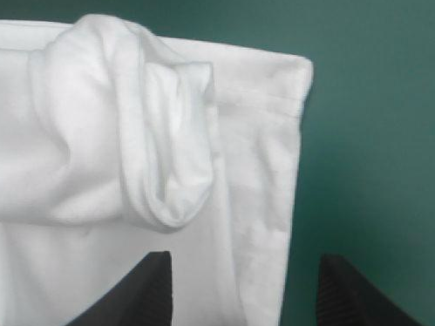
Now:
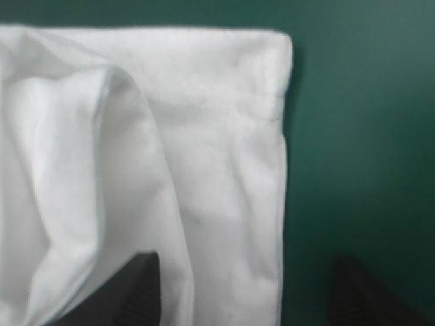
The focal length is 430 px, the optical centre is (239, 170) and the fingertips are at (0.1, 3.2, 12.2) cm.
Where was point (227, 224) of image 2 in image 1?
[250, 192]
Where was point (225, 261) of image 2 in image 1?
[245, 220]
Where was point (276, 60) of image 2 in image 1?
[304, 76]
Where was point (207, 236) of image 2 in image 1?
[234, 199]
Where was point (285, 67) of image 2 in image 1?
[308, 82]
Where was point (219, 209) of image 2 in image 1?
[243, 181]
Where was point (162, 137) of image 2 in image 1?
[219, 121]
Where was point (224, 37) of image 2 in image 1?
[267, 56]
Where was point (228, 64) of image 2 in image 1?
[265, 75]
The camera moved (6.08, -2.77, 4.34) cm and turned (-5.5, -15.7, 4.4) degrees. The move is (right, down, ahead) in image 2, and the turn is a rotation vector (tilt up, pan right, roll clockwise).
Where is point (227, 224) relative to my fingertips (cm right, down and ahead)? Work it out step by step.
In image 1: (250, 192)
Lens distortion: small
With the camera's turn undone = (250, 192) rotated by (5.5, 15.7, -4.4) degrees = (372, 145)
Disparity in x = 372 − 227 = 145 px
Pixels from centre = 372 − 239 = 133 px
Depth = (focal length × move right − pixels from centre × move ahead) / disparity = (430 × 6.08 − 133 × 4.34) / 145 = (2614.4 − 577.22) / 145 = 2037.18 / 145 = 14.0 cm
Right of the camera = (x − centre x) × depth / focal length = (227 − 239) × 14.0 / 430 = -0.4 cm
Down from the camera = (y − centre y) × depth / focal length = (224 − 170) × 14.0 / 430 = 1.8 cm
From the fingertips = (right, down, depth) − fingertips = (-0.4, 1.8, 14.0) − (0.1, 3.2, 12.2) = (-0.5, -1.4, 1.8) cm
If I closed now, would that point be between the fingertips? no
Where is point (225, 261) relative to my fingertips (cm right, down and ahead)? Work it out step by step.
In image 1: (245, 220)
Lens distortion: small
With the camera's turn undone = (245, 220) rotated by (5.5, 15.7, -4.4) degrees = (368, 174)
Disparity in x = 368 − 225 = 143 px
Pixels from centre = 368 − 239 = 129 px
Depth = (focal length × move right − pixels from centre × move ahead) / disparity = (430 × 6.08 − 129 × 4.34) / 143 = (2614.4 − 559.86) / 143 = 2054.54 / 143 = 14.4 cm
Right of the camera = (x − centre x) × depth / focal length = (225 − 239) × 14.4 / 430 = -0.5 cm
Down from the camera = (y − centre y) × depth / focal length = (261 − 170) × 14.4 / 430 = 3.0 cm
From the fingertips = (right, down, depth) − fingertips = (-0.5, 3.0, 14.4) − (0.1, 3.2, 12.2) = (-0.6, -0.2, 2.2) cm
If I closed now, would that point be between the fingertips? no
